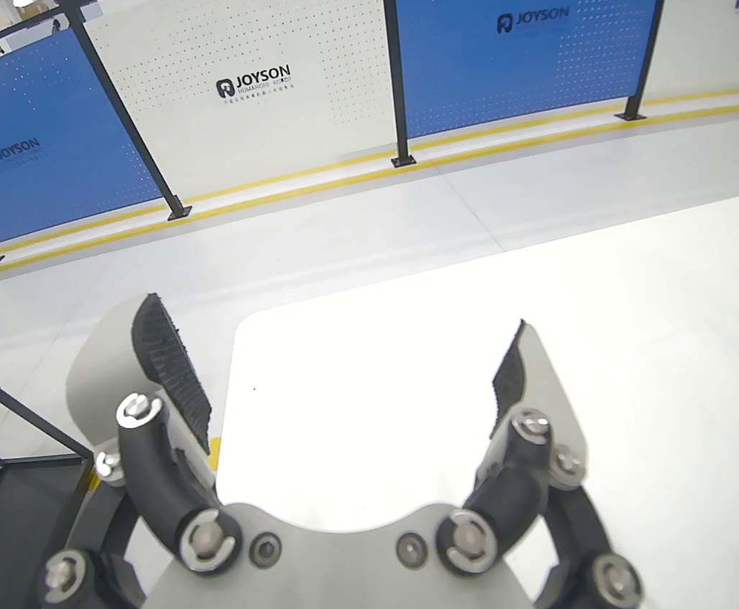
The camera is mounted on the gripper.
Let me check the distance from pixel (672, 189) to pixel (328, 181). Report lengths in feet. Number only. 5.6
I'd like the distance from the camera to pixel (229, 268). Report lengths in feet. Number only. 5.3
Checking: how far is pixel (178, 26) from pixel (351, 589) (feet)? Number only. 7.0
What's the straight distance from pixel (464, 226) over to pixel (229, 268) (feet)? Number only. 3.7
